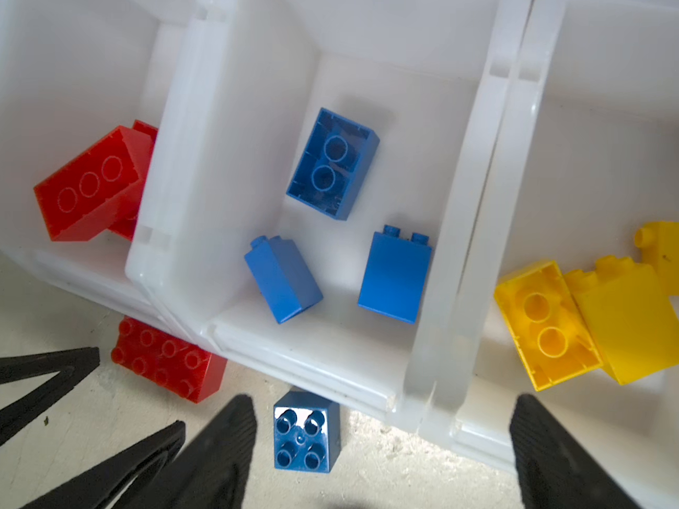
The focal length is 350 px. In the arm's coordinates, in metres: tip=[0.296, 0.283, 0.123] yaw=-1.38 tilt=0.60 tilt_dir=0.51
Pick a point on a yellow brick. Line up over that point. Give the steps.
Yellow brick: pixel (554, 344)
Going straight down, the gripper lands at: (397, 382)
Offset right in the image ~ 0.065 m
Offset up in the image ~ 0.003 m
Image right, in the arm's axes = (cos(yaw), sin(yaw)) = (cos(-1.38), sin(-1.38)) = (0.190, -0.982)
Image up, in the arm's axes = (-sin(yaw), cos(yaw)) = (0.982, 0.190)
Move = offset right * image right + offset up * image up = 0.065 * (0.190, -0.982) + 0.003 * (0.982, 0.190) = (0.015, -0.063) m
Target = tip + move = (0.296, 0.283) + (0.015, -0.063) = (0.311, 0.220) m
Length of the move = sqrt(0.015**2 + (-0.063)**2) = 0.065 m
Lined up to begin with (within 0.02 m)? 0.065 >= 0.02, so no
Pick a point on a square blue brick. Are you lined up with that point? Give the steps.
Square blue brick: pixel (398, 266)
Going straight down, the gripper lands at: (397, 382)
Offset right in the image ~ -0.008 m
Offset up in the image ~ 0.036 m
Image right, in the arm's axes = (cos(yaw), sin(yaw)) = (cos(-1.38), sin(-1.38)) = (0.190, -0.982)
Image up, in the arm's axes = (-sin(yaw), cos(yaw)) = (0.982, 0.190)
Move = offset right * image right + offset up * image up = -0.008 * (0.190, -0.982) + 0.036 * (0.982, 0.190) = (0.034, 0.015) m
Target = tip + move = (0.296, 0.283) + (0.034, 0.015) = (0.330, 0.298) m
Length of the move = sqrt(0.034**2 + 0.015**2) = 0.037 m
Lined up (within 0.02 m)? 0.037 >= 0.02, so no
